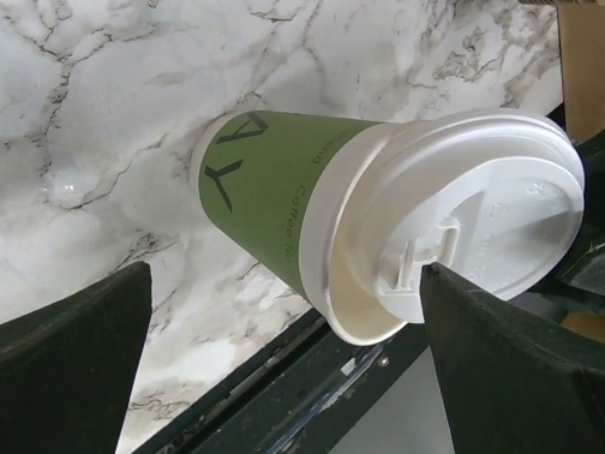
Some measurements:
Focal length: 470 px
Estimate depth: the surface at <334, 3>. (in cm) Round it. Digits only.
26
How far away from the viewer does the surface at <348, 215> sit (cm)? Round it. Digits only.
15
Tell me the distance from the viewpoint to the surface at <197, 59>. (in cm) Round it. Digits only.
22
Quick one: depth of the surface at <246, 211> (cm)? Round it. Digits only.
19
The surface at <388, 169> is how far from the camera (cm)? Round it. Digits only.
14
